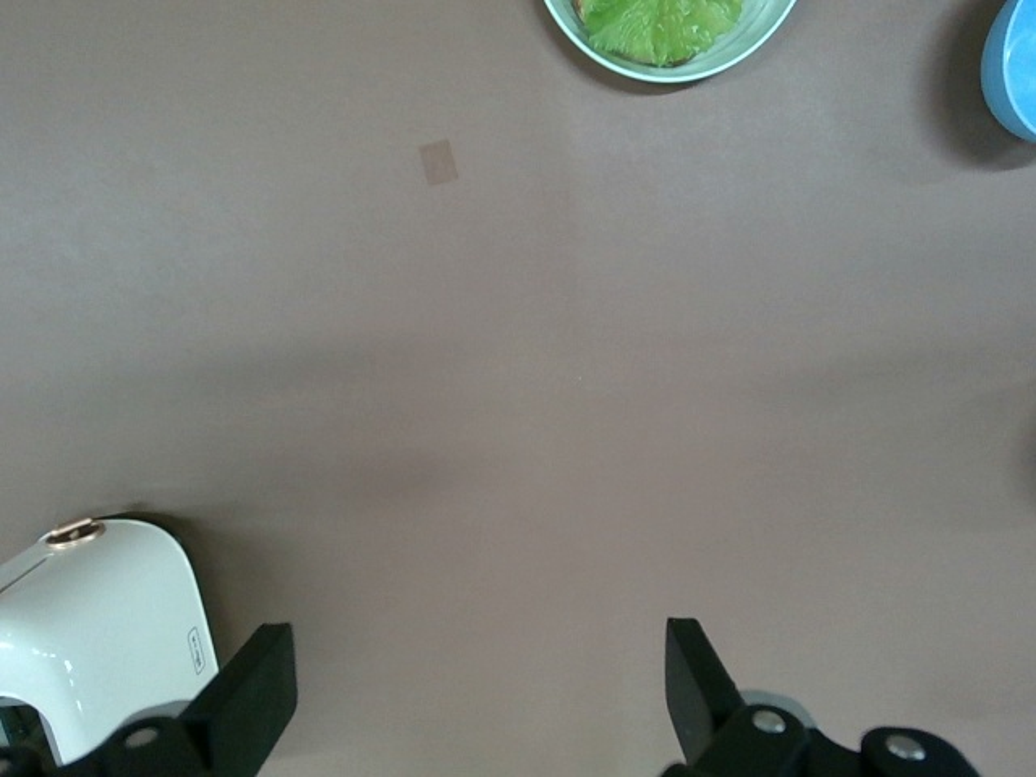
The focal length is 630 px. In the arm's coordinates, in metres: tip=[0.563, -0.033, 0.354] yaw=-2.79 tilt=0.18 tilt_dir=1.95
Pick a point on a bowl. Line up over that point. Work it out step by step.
Bowl: pixel (717, 57)
Going straight down, the gripper lands at: (507, 356)
Error right in the picture ≈ 0.158 m
Error up in the picture ≈ 0.218 m
Picture right, in the arm's axes = (cos(yaw), sin(yaw)) = (cos(-2.79), sin(-2.79)) = (-0.939, -0.344)
Picture up, in the arm's axes = (-sin(yaw), cos(yaw)) = (0.344, -0.939)
Move = error right × picture right + error up × picture up = 0.158 × (-0.939, -0.344) + 0.218 × (0.344, -0.939) = (-0.073, -0.259) m
Target = tip + move = (0.563, -0.033) + (-0.073, -0.259) = (0.490, -0.292) m
Length of the move = √((-0.073)² + (-0.259)²) = 0.269 m
Already lined up (within 0.02 m)? 0.269 ≥ 0.02, so no
